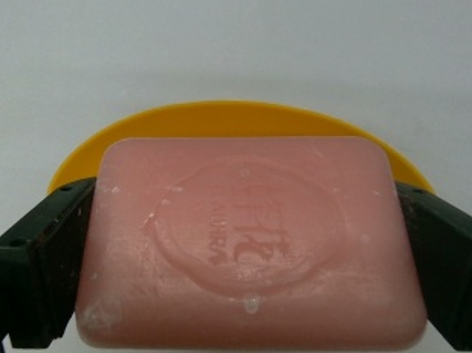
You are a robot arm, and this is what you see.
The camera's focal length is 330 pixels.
the depth move for the pink soap bar to reach the shallow yellow dish seen at (x=219, y=118), relative to the camera, is farther
For the pink soap bar versus the shallow yellow dish seen at (x=219, y=118) in the camera frame, the vertical direction is down.
